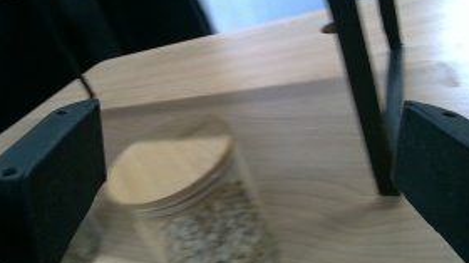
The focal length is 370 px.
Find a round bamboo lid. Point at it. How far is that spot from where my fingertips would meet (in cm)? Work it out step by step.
Where the fingertips would meet: at (245, 119), depth ≈ 11.2 cm
Round bamboo lid: at (170, 165), depth ≈ 17.2 cm
Forward = object depth - fingertip depth = 17.2 - 11.2 = 6.0 cm
Right of the fingertips ≈ -3.1 cm
Down from the fingertips ≈ 2.5 cm
Total distance = √(forward² + right² + down²) = √(6.0² + (-3.1)² + 2.5²) = 7.2 cm
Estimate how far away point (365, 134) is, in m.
0.188
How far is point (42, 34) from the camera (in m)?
1.506
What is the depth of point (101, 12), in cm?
166.2
